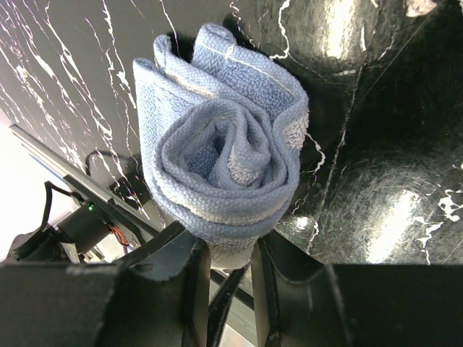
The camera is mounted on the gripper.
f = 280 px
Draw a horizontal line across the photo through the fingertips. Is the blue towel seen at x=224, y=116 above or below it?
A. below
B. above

B.

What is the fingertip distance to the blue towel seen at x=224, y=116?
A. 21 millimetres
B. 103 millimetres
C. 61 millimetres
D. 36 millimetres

C.

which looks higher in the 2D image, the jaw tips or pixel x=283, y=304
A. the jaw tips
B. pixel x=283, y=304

A.

